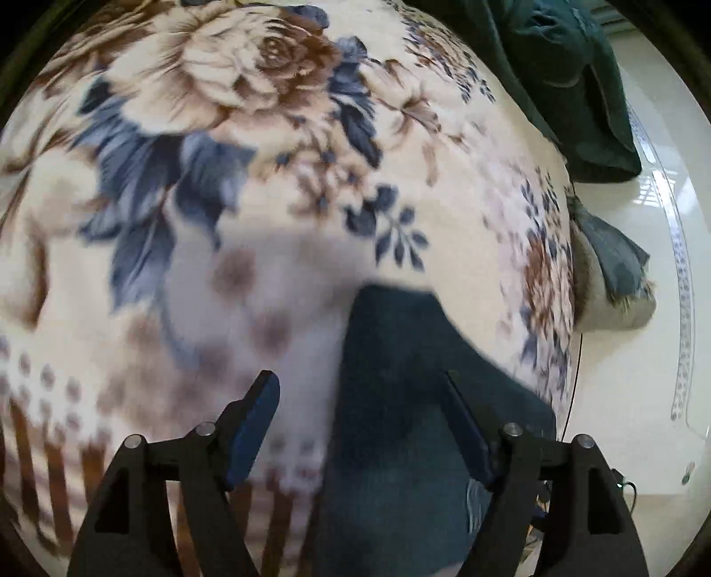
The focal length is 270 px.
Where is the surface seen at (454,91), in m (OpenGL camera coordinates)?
(0.113, 0.246, -0.230)

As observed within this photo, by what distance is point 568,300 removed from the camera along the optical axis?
1.283 feet

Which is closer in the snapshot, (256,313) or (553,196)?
(256,313)

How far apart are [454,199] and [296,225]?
0.14 meters

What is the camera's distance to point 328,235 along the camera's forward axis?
151 mm

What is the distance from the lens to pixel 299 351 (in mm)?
141

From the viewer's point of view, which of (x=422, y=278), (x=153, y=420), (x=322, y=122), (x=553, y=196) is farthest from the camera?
(x=553, y=196)

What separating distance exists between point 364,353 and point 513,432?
0.338ft

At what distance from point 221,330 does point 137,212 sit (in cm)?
7.7

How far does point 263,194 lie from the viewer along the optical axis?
131mm

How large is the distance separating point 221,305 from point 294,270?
0.04m

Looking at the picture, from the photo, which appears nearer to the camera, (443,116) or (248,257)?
(248,257)

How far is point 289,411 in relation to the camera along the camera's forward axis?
0.448 ft

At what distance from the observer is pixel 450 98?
224 millimetres

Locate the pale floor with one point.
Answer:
(631,400)

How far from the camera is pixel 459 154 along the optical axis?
0.716ft

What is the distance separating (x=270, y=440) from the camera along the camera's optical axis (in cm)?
13.0

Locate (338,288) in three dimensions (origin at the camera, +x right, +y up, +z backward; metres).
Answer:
(-0.011, 0.007, -0.154)
